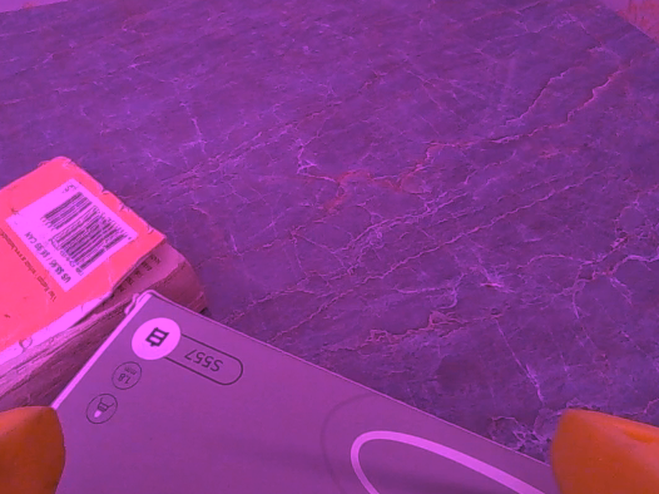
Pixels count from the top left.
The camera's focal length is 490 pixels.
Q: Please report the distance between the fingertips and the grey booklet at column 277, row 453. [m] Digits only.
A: 0.030
